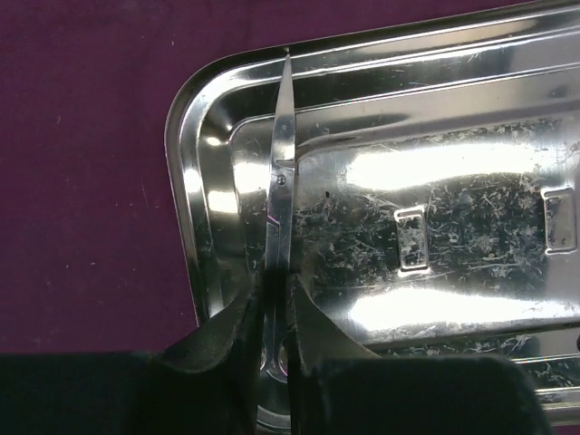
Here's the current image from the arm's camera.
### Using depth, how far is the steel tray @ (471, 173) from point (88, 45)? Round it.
Roughly 16cm

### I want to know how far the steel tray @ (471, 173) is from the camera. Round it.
Roughly 14cm

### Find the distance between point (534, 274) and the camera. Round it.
Roughly 14cm

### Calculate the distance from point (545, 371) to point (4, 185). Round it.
Roughly 25cm

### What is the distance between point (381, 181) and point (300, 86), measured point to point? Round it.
Roughly 5cm

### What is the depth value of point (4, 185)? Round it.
Roughly 15cm

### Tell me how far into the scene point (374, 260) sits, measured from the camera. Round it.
Roughly 15cm

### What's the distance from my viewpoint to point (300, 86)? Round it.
Roughly 14cm

